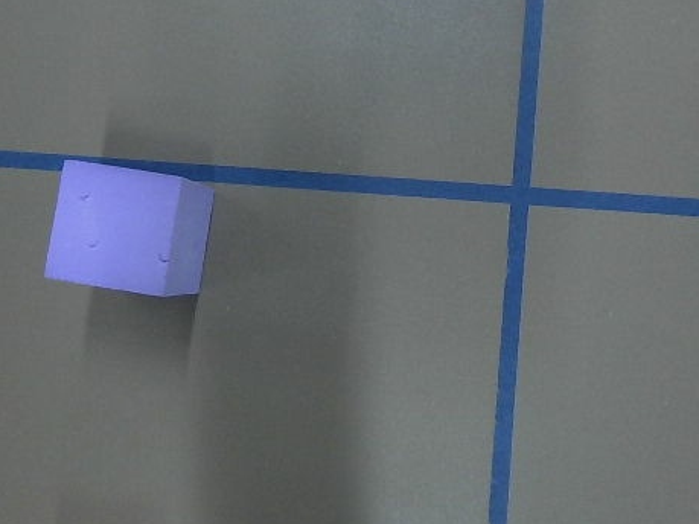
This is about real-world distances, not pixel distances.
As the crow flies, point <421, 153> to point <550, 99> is 3 inches.
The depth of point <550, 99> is 15 inches.
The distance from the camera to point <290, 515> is 16 inches.
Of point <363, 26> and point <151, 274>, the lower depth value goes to point <151, 274>.
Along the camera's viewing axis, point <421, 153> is 16 inches out.
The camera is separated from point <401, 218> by 16 inches.
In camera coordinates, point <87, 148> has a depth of 16 inches.
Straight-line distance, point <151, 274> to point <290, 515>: 6 inches.
